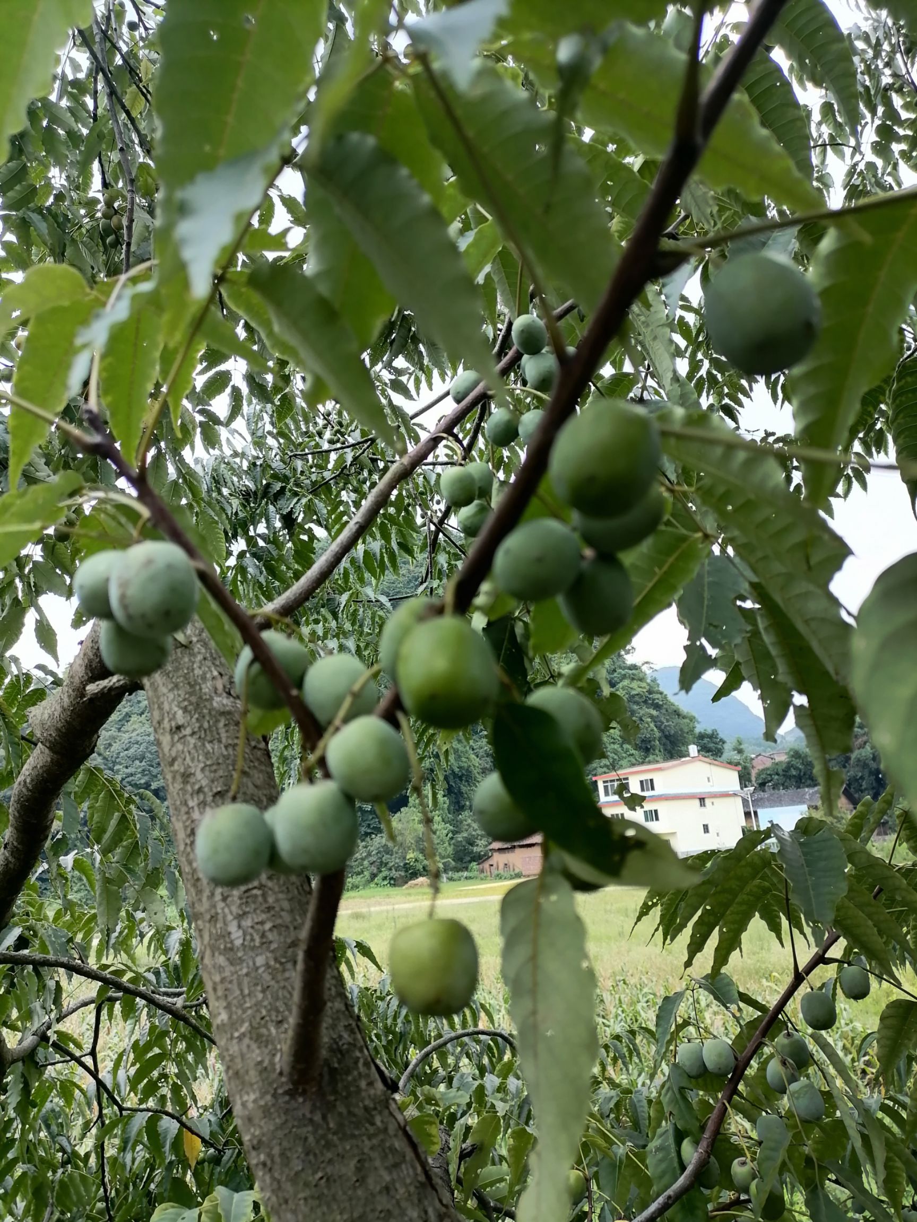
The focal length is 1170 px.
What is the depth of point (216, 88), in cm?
25.8
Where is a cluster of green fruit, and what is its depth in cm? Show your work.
Pixel: (599, 516)
Opposite edges: (533, 601), (633, 406)
Size in the image = √((633 - 533)² + (601 - 406)²) = 219 px
Physical size ≈ 4.9 cm
Depth = focal length × physical size / size in the image = 1170 × 4.9 / 219 = 26.2 cm
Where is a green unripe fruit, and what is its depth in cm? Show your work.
Pixel: (762, 314)
Opposite edges: (730, 259), (791, 366)
Size in the image = √((791 - 730)² + (366 - 259)²) = 123 px
Physical size ≈ 2.8 cm
Depth = focal length × physical size / size in the image = 1170 × 2.8 / 123 = 26.6 cm
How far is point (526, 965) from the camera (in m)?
0.285
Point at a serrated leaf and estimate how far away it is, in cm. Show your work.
Pixel: (525, 180)
Opposite edges: (424, 82), (603, 290)
Size in the image = √((603 - 424)² + (290 - 82)²) = 274 px
Physical size ≈ 6.0 cm
Depth = focal length × physical size / size in the image = 1170 × 6.0 / 274 = 25.6 cm
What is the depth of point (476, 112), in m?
0.256
